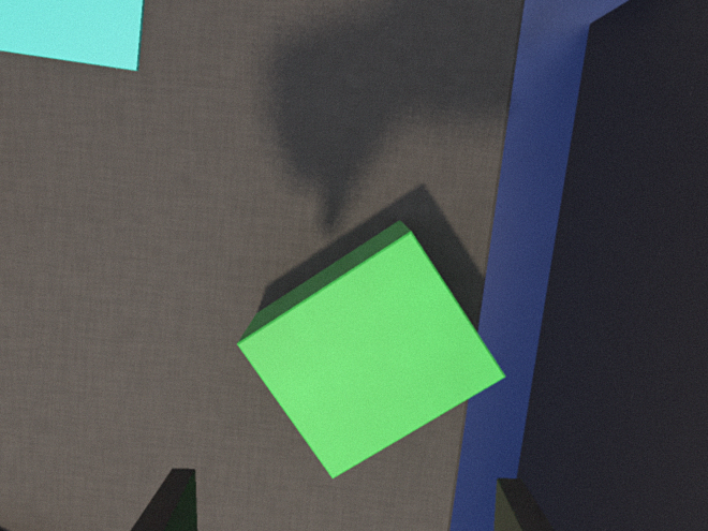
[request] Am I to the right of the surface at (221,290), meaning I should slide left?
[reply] yep
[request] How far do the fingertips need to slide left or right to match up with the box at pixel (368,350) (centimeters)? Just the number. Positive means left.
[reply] -1.0
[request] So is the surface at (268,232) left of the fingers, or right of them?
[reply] left
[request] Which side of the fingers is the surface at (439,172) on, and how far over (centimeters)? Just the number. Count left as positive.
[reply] -4.6
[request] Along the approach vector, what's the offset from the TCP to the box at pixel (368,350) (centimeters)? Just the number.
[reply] 11.1
